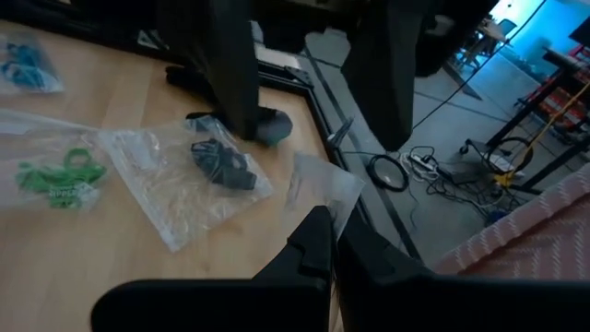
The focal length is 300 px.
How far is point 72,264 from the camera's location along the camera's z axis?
0.859ft

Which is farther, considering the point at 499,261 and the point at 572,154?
the point at 572,154

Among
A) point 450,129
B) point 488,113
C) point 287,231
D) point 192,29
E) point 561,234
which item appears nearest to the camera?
point 192,29

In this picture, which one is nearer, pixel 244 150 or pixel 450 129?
pixel 244 150

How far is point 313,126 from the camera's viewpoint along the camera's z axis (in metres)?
0.58

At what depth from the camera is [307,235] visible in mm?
79

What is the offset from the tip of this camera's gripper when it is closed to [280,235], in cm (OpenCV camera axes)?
(-3.2, 6.7, 26.9)

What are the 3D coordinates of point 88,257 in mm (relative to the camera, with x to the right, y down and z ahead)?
(-191, 82, 270)

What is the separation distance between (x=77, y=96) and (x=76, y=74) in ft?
0.17

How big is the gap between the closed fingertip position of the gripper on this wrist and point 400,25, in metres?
0.08

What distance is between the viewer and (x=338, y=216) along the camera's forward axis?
92 millimetres

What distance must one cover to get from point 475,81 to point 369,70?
16.492 feet

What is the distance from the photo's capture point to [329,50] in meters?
3.17

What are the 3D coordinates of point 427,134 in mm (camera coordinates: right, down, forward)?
(1128, -288, 2612)

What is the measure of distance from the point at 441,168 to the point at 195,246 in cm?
222.8

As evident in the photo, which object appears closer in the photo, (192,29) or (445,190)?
(192,29)

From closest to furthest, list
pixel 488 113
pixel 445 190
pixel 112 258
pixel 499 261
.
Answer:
pixel 112 258 < pixel 499 261 < pixel 445 190 < pixel 488 113

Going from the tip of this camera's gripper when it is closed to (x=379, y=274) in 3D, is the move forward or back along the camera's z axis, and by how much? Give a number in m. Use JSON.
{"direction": "back", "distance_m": 0.049}

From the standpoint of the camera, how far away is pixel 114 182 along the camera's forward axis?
330mm

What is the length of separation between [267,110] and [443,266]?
2.565 feet

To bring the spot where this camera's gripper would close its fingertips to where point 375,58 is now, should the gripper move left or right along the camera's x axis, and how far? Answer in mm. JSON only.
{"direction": "right", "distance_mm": 22}

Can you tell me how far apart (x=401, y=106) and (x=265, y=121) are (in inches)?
14.55

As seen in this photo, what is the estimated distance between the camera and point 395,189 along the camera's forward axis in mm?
1825

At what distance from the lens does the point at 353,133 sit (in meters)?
2.14

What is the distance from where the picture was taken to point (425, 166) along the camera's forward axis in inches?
84.14

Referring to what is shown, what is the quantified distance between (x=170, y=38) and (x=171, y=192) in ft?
0.84

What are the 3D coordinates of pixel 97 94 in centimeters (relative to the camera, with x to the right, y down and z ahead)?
(-27.6, -10.0, 40.9)
